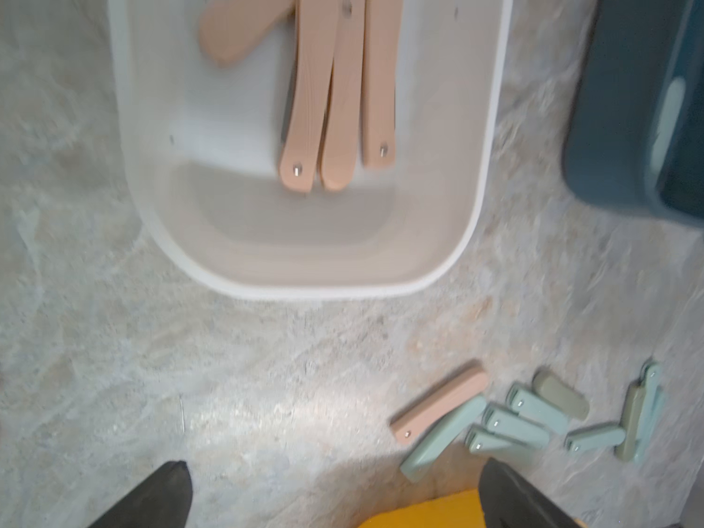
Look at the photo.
Compute the x-y correction (end-effector frame, no approach) needed to point the gripper at the white tub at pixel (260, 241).
Left by 0.046 m / up by 0.030 m
How far is the white tub beyond where the jaws currently end, along the gripper axis?
Approx. 0.117 m
